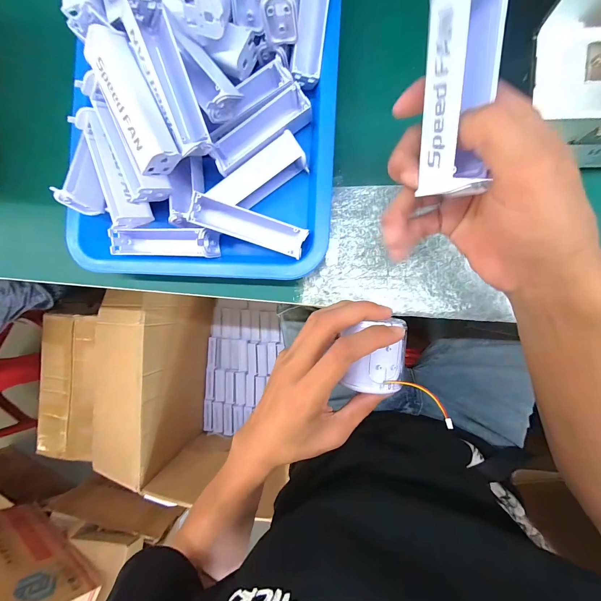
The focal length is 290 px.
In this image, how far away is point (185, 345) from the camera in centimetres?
83.6

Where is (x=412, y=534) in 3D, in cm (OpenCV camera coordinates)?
(9.7, 20.3, 25.0)

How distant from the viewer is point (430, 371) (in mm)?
473

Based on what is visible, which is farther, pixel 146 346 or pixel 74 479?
pixel 74 479

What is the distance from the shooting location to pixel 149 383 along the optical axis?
2.269 ft

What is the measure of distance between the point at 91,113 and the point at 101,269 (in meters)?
0.137

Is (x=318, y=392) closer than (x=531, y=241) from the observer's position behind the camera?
No

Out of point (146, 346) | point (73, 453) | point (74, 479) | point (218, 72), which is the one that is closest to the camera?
point (218, 72)

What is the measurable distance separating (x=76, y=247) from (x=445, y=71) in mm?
335

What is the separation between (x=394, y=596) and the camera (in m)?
0.200

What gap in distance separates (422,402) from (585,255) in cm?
31.6

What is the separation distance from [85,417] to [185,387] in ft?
0.812

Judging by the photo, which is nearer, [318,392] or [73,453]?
[318,392]

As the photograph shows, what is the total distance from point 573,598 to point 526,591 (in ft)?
0.085

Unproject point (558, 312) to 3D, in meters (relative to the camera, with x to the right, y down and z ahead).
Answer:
(0.153, 0.007, 0.171)

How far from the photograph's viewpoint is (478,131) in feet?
0.469

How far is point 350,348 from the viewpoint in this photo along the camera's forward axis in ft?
0.638

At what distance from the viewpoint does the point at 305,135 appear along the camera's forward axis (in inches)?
11.17

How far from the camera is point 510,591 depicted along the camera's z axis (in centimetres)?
19.7

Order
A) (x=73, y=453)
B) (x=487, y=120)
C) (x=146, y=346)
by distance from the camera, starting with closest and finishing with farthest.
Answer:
(x=487, y=120) < (x=146, y=346) < (x=73, y=453)

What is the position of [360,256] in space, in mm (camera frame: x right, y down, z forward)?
(58, -42, 277)

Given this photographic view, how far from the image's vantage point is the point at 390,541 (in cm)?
24.2

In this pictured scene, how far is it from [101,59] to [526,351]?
15.67 inches
